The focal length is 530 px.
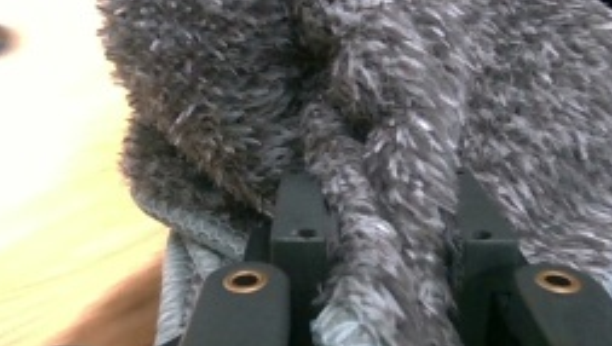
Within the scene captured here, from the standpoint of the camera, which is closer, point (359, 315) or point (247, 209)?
point (359, 315)

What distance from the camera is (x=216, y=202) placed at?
0.13m

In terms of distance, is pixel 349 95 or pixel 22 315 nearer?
pixel 349 95

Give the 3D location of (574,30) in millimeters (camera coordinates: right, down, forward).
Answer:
(65, -35, 125)

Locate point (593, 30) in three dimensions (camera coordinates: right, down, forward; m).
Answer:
(0.070, -0.035, 0.125)

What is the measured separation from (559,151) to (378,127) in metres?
0.05

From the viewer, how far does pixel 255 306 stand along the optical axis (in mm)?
71

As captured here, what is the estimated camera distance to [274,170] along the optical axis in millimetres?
116

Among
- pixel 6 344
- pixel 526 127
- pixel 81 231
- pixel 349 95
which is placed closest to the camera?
pixel 349 95

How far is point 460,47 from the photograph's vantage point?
4.51 inches

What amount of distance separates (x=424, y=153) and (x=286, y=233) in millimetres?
30

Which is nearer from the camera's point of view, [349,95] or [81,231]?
[349,95]

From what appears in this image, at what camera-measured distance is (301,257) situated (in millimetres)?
83

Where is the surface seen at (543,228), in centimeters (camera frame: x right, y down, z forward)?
(5.5, 1.3, 11.9)

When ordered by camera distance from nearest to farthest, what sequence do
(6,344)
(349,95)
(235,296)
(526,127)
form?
(235,296), (349,95), (526,127), (6,344)

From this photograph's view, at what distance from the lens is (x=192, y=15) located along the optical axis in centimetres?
11.3

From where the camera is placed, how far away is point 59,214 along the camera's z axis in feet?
0.98

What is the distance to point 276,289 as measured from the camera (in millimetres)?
74

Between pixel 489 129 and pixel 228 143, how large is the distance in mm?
60

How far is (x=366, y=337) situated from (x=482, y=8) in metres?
0.09

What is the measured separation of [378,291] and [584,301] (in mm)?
29

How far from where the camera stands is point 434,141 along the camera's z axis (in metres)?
0.10

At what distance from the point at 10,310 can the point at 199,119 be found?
0.649ft
